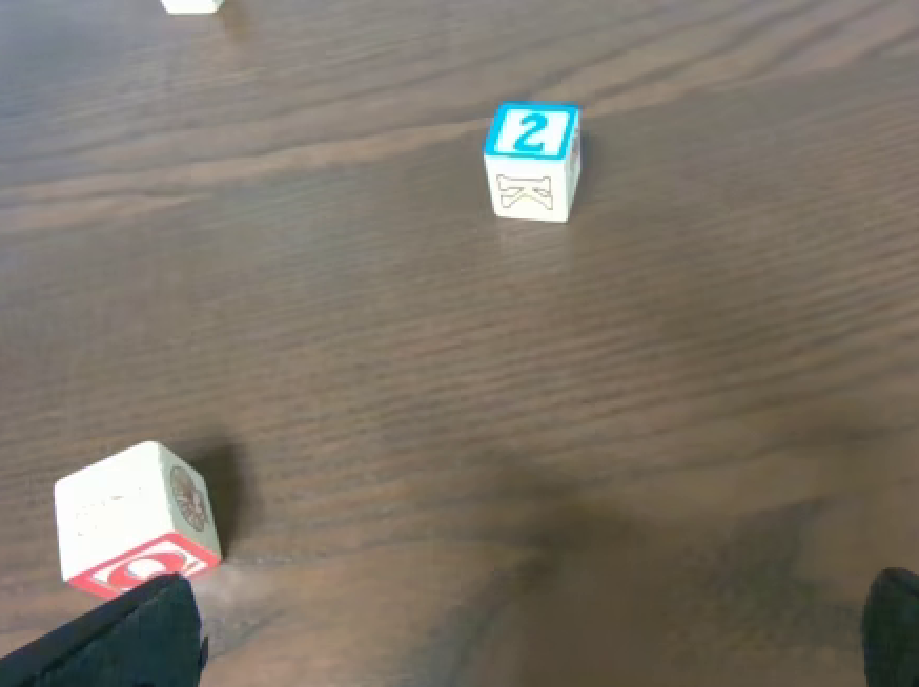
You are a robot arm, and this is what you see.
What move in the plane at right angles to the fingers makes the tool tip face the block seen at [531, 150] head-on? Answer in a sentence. Move 0.1 inches to the right and 1.7 inches up to align with the block seen at [531, 150].
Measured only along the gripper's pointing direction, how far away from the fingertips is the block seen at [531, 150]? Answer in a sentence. That'd be 6.9 inches.
